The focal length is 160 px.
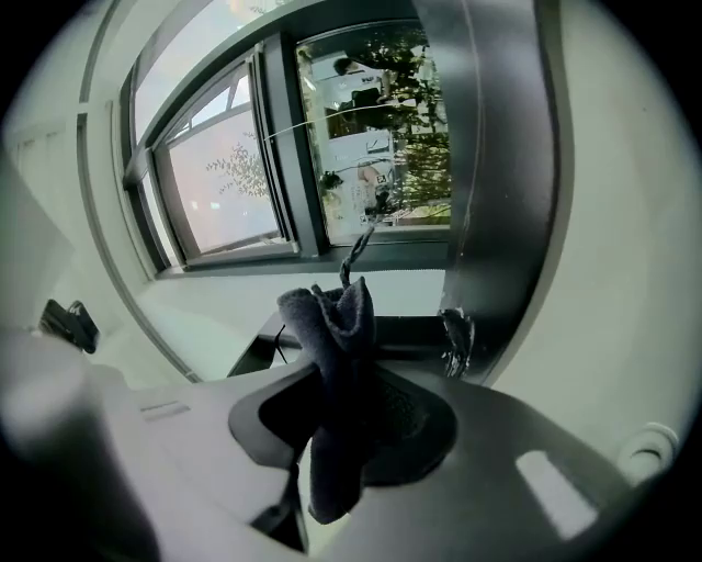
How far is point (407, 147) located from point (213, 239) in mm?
919

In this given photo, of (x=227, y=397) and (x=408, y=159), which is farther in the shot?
(x=408, y=159)

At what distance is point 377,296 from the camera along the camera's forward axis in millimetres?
365

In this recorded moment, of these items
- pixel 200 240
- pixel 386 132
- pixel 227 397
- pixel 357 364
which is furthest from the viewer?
pixel 200 240

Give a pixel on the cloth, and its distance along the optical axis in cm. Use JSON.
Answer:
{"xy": [336, 328], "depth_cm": 8.8}

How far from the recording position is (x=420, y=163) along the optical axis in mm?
427

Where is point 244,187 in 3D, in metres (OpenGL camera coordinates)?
(-0.384, 0.331, -0.515)

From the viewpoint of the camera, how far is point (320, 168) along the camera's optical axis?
0.475 m

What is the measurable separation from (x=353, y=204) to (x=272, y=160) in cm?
28.2

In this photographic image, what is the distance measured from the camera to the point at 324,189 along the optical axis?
49.3 centimetres

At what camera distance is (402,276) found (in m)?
0.406

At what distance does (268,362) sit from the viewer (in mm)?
144

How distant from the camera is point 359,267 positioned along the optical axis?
0.452 m

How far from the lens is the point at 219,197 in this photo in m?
0.561

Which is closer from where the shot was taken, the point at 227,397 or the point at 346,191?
the point at 227,397

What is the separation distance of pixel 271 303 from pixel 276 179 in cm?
34.6

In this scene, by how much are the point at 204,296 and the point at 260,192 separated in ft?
1.382

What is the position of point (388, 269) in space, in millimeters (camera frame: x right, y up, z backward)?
(109, 18, -431)
